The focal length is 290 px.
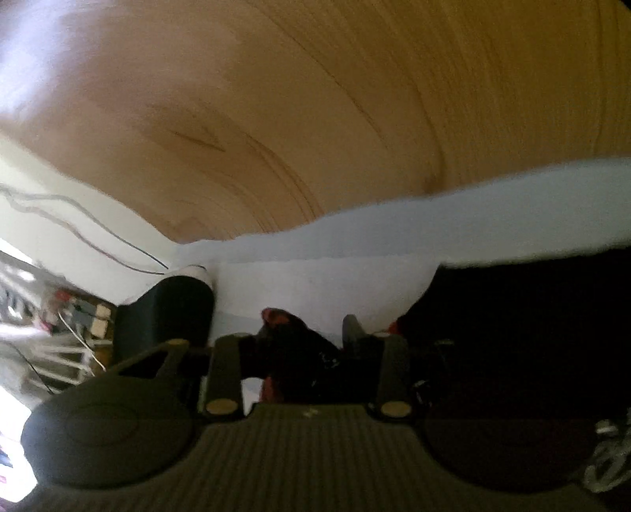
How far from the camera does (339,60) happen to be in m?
0.13

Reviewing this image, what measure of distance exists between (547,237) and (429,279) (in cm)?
7.8

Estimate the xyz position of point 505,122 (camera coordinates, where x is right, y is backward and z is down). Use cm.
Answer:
(11.6, -13.0, -7.9)

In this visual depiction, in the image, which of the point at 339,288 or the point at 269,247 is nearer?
the point at 339,288

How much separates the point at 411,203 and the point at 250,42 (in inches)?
6.02

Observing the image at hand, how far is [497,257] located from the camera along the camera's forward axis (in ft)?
0.46

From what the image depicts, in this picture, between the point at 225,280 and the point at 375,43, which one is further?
the point at 225,280

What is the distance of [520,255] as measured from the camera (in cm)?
13.1

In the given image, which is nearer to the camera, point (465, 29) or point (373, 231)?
point (465, 29)

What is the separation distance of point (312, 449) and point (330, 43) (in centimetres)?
16.4

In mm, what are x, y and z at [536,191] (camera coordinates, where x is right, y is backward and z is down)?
(141, -137, -40)

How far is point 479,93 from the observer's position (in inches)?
4.78

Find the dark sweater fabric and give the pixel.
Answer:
(292, 347)

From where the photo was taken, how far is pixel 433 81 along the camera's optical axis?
0.13 meters

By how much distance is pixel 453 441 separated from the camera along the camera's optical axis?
0.143 ft

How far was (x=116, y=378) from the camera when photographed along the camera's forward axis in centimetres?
5.7

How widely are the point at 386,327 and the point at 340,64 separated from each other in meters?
0.15

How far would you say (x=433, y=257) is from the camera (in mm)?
169
